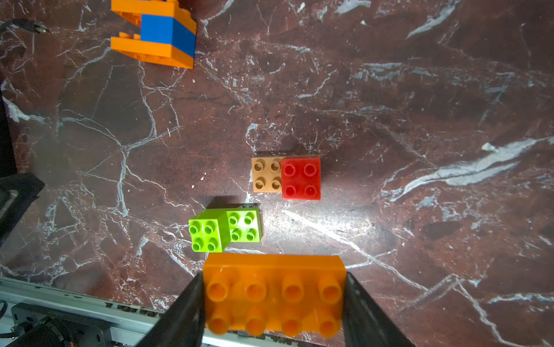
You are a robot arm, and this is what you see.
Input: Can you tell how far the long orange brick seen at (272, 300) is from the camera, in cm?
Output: Around 8.7 centimeters.
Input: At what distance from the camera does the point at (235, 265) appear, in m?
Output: The depth is 0.085 meters.
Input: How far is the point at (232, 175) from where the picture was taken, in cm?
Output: It's roughly 20.4 centimeters from the lens.
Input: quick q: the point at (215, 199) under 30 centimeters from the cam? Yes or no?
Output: Yes.
